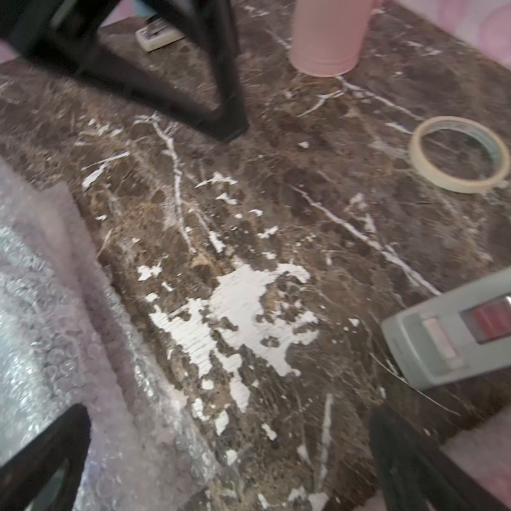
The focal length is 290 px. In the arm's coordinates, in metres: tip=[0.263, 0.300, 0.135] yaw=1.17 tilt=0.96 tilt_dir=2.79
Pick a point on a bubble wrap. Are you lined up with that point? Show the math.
Bubble wrap: at (61, 352)
Spot straight below the gripper: (239, 421)
Error right in the picture: about -0.111 m
Error up in the picture: about 0.034 m
Picture right, in the arm's axes = (cos(yaw), sin(yaw)) = (cos(1.17), sin(1.17)) = (0.390, 0.921)
Picture up, in the arm's axes = (-sin(yaw), cos(yaw)) = (-0.921, 0.390)
Move = error right * picture right + error up * picture up = -0.111 * (0.390, 0.921) + 0.034 * (-0.921, 0.390) = (-0.075, -0.089) m
Target = tip + move = (0.263, 0.300) + (-0.075, -0.089) = (0.188, 0.211) m
Distance to move = sqrt((-0.075)^2 + (-0.089)^2) = 0.116 m
Lined up (within 0.02 m)? 0.116 >= 0.02, so no
